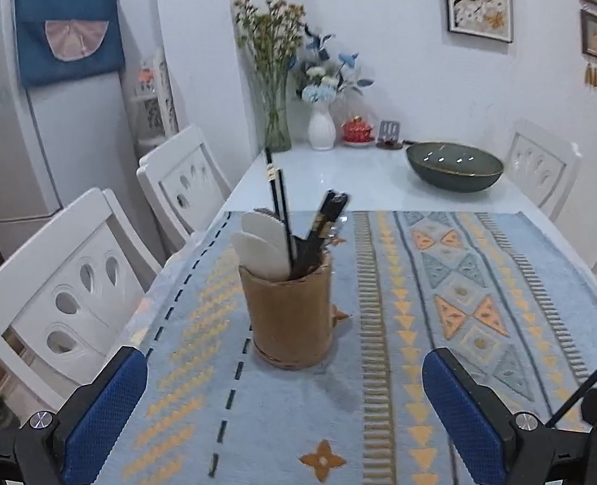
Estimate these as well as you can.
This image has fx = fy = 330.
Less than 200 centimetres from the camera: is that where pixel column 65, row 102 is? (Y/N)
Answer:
Y
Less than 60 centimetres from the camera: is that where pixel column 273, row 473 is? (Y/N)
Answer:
Y
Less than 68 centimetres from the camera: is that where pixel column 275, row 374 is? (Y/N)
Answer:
Y
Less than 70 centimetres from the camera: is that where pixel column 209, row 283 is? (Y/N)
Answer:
Y
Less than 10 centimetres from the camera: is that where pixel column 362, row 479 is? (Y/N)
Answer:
N
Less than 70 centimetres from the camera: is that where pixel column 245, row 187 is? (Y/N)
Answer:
N
